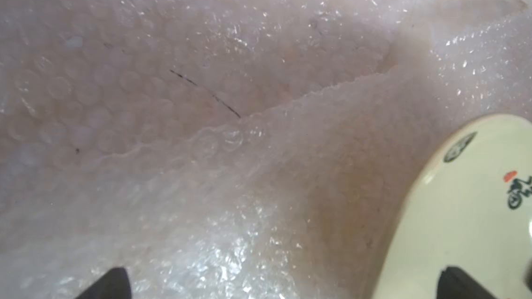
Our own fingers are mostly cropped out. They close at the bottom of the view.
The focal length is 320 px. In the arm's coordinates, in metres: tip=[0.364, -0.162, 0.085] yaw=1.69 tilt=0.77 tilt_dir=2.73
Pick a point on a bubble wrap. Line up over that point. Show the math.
Bubble wrap: at (168, 219)
Going straight down, the gripper lands at: (218, 237)
Error right in the image ≈ -0.025 m
Error up in the image ≈ 0.010 m
Image right, in the arm's axes = (cos(yaw), sin(yaw)) = (cos(1.69), sin(1.69)) = (-0.119, 0.993)
Image up, in the arm's axes = (-sin(yaw), cos(yaw)) = (-0.993, -0.119)
Move = error right * image right + error up * image up = -0.025 * (-0.119, 0.993) + 0.010 * (-0.993, -0.119) = (-0.007, -0.026) m
Goal = tip + move = (0.364, -0.162) + (-0.007, -0.026) = (0.357, -0.188) m
Length of the move = sqrt((-0.007)^2 + (-0.026)^2) = 0.027 m
Lined up to begin with (within 0.02 m)? 0.027 >= 0.02, so no
